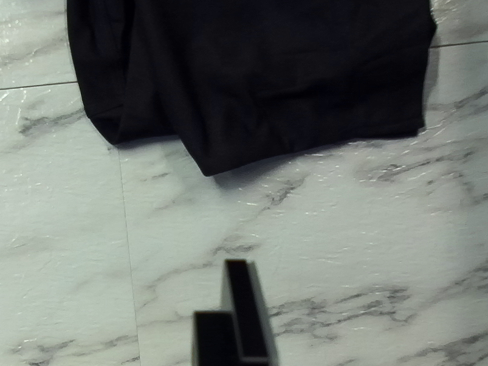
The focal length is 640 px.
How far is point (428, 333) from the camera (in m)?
0.485
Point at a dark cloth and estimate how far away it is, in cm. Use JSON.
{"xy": [248, 41], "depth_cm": 44.8}
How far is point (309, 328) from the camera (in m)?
0.483
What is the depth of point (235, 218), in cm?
47.1
